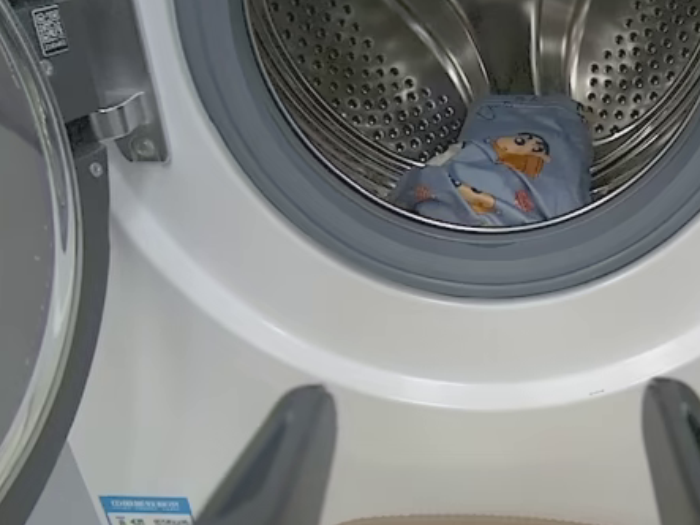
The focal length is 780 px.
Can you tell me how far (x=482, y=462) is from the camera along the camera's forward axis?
51.9 cm

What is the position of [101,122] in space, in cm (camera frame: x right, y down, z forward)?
(-12.1, -7.0, 41.8)

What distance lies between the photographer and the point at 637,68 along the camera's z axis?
0.716m

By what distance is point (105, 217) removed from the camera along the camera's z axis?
41.8cm

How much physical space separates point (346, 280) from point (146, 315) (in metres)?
0.119

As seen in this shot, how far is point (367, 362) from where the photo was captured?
0.509 m

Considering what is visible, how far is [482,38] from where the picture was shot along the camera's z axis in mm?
720

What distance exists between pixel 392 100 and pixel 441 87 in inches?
2.00

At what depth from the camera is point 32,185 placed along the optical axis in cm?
30.0

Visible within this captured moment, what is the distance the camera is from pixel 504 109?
61.5 centimetres

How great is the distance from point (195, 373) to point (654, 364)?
0.288 metres

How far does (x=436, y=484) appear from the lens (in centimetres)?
53.2

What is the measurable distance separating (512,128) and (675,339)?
220 mm

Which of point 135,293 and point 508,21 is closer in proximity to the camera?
point 135,293

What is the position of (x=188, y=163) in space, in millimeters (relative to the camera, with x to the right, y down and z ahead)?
(-87, -55, 459)

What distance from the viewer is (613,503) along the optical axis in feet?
1.718

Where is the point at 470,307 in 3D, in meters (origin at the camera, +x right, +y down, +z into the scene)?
(0.075, 0.029, 0.482)

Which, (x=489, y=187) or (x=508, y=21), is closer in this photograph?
(x=489, y=187)

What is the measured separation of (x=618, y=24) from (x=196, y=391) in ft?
1.636

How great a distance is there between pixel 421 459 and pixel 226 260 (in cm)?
18.3
